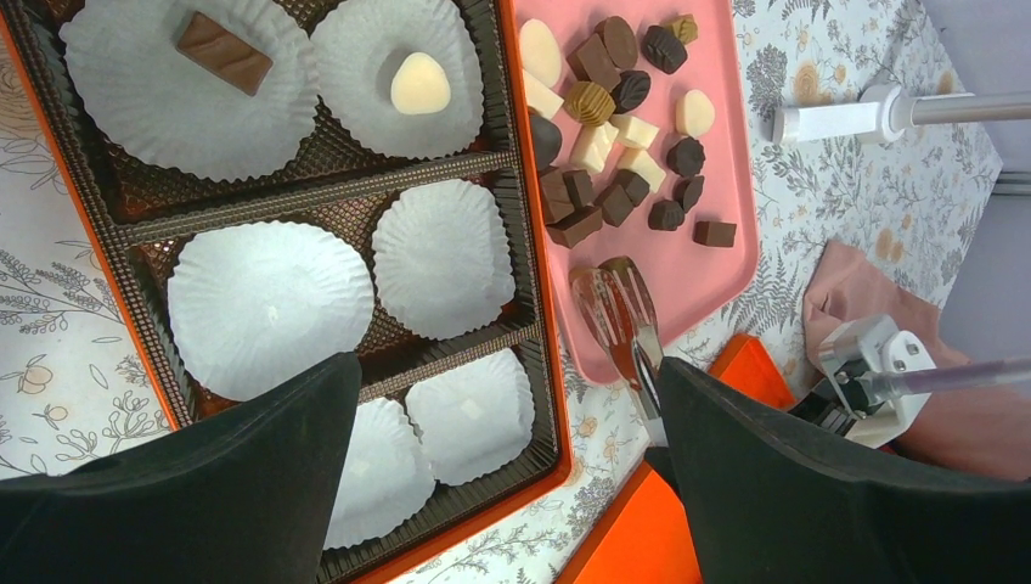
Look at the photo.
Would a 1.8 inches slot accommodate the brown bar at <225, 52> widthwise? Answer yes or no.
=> yes
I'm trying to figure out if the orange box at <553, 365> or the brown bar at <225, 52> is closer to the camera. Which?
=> the brown bar
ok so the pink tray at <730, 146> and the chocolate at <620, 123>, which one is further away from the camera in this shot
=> the pink tray
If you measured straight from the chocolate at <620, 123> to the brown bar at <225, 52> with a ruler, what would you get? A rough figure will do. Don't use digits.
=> nine inches
